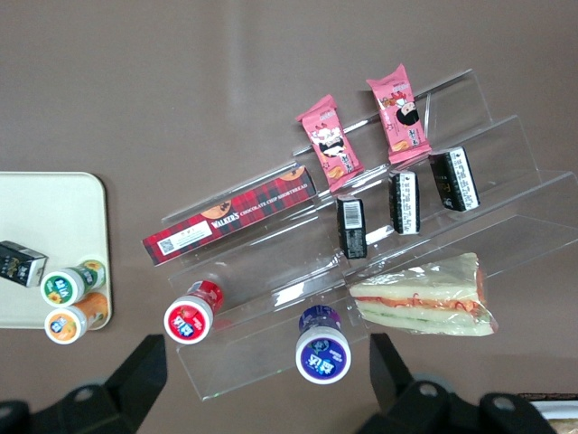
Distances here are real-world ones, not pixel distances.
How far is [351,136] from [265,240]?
212 mm

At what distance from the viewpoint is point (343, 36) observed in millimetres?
525

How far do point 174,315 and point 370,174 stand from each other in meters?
0.34

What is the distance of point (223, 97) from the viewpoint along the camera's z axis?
54.3 centimetres

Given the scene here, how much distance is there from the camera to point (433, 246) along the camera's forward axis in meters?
0.56

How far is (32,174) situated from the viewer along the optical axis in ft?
1.85

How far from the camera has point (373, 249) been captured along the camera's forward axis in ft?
1.83

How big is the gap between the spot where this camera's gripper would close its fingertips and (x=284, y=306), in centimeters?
42.4

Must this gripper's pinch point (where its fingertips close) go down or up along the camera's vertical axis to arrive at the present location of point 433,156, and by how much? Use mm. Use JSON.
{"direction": "up", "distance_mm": 129}

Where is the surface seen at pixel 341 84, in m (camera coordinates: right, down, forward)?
(0.075, -0.205, 0.534)

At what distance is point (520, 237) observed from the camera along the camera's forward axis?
55.2 cm

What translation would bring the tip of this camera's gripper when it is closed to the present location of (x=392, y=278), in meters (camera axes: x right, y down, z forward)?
(0.119, 0.013, 0.227)

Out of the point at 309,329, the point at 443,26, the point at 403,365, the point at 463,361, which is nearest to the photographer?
the point at 403,365

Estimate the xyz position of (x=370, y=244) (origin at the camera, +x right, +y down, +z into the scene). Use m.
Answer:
(0.124, 0.043, 0.558)

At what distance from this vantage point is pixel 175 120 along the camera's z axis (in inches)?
21.64

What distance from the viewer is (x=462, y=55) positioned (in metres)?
0.52

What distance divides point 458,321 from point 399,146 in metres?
0.25

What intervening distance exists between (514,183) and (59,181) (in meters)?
0.73

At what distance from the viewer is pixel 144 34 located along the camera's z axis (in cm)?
53.5

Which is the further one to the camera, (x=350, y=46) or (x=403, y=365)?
(x=350, y=46)

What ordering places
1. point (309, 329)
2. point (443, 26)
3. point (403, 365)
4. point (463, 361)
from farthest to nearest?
1. point (463, 361)
2. point (443, 26)
3. point (309, 329)
4. point (403, 365)

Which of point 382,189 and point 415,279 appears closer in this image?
point 415,279

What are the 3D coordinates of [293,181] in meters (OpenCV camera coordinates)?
(0.001, -0.046, 0.445)

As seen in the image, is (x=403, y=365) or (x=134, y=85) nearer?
(x=403, y=365)

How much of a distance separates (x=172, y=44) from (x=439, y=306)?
0.52 m

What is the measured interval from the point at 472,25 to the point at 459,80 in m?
0.08

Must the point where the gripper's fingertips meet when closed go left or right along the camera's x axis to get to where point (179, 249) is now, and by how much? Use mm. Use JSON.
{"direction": "left", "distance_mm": 141}
